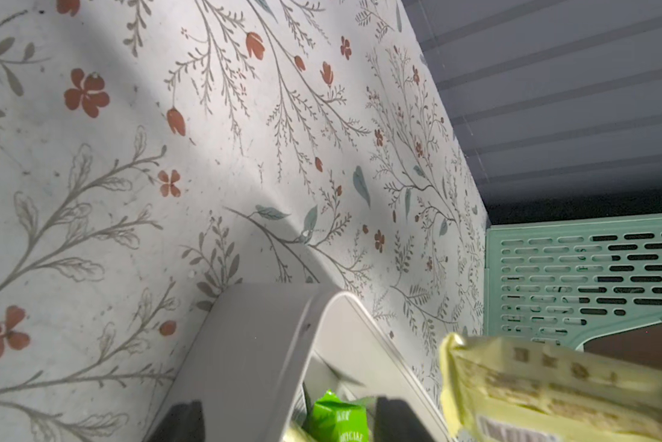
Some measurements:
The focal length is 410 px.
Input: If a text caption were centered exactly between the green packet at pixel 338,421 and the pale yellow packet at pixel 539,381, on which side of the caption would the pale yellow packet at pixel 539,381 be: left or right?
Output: right
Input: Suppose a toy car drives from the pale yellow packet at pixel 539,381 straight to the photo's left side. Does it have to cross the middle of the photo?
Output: yes
